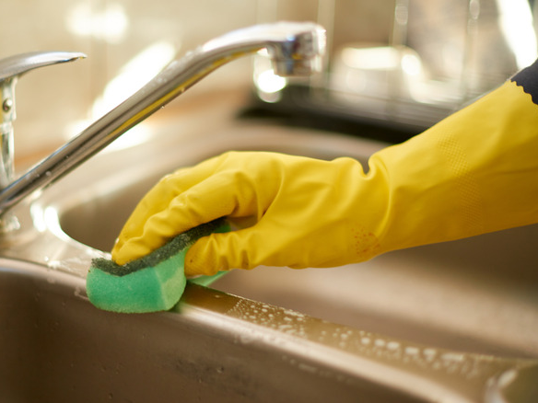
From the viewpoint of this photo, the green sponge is 54.0 cm away.
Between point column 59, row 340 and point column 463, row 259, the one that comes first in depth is point column 59, row 340.
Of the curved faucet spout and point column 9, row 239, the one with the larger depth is point column 9, row 239.
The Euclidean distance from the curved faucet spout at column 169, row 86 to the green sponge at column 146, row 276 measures 11.1 cm.
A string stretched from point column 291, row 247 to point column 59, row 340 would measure 16.5 cm.
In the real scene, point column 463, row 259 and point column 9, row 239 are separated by 40.6 cm, point to point.
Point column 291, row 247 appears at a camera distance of 55.0 cm.
